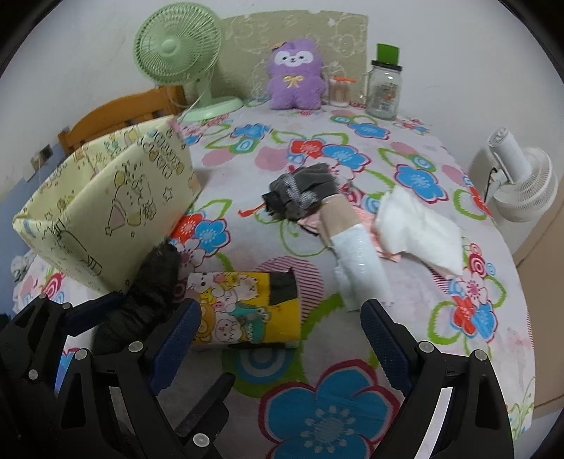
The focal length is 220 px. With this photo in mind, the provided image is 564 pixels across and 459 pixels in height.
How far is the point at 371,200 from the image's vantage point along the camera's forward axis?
0.695ft

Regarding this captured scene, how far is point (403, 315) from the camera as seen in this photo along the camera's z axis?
13.2 centimetres

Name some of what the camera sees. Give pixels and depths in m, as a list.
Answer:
- yellow fabric box [106,212]: 0.110 m

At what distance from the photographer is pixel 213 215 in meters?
0.210

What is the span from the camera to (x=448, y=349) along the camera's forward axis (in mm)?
108

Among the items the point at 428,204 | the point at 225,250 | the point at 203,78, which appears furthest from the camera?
the point at 203,78

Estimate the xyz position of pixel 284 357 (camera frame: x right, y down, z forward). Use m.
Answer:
(0.003, 0.073, 0.123)

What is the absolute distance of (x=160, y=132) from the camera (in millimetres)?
151

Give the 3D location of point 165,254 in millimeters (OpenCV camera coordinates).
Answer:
(-87, 9, 148)

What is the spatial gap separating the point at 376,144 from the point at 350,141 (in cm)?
4.6

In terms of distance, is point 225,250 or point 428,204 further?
point 428,204

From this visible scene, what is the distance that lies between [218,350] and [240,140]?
0.310 meters

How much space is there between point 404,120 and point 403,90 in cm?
12.8

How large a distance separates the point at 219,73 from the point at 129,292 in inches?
25.82

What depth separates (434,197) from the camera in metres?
0.215

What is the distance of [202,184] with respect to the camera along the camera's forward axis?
249 mm

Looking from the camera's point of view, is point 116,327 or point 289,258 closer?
point 116,327

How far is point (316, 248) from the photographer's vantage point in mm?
177
